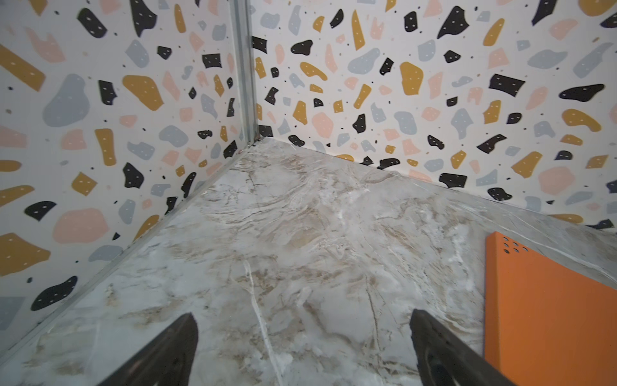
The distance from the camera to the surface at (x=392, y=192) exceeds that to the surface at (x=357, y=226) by 7.8 centimetres.
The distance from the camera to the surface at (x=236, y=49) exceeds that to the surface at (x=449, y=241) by 10.5 centimetres.
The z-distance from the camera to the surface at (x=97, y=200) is 31.2 centimetres.
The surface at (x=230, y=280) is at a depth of 29.4 centimetres.
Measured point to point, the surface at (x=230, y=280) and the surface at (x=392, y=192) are 35.2 centimetres apart.
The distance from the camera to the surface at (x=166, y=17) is 33.7 centimetres.
